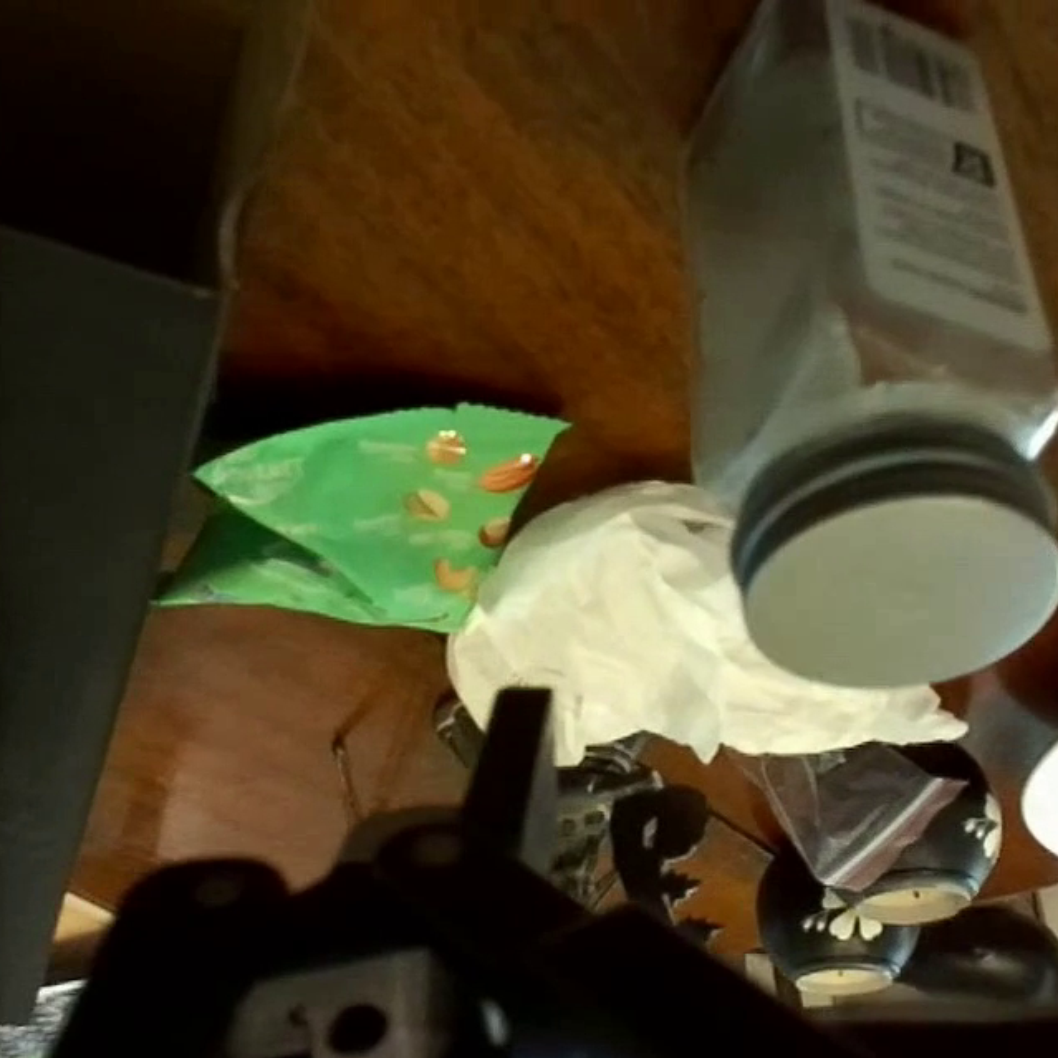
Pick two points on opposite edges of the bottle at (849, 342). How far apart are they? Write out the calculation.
Real size ≈ 5.2 cm
Opposite edges: (696, 349), (1052, 335)
Size in the image = sqrt((1052 - 696)^2 + (349 - 335)^2) = 356 px
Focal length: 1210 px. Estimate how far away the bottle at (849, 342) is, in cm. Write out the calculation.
Depth = focal length * real size / size in the image = 1210 * 5.2 / 356 = 17.7 cm
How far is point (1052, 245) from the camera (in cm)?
24.9
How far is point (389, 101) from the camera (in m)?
0.218
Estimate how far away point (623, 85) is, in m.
0.216
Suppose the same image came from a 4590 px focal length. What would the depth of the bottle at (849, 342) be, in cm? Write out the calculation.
Depth = focal length * real size / size in the image = 4590 * 5.2 / 356 = 67.0 cm
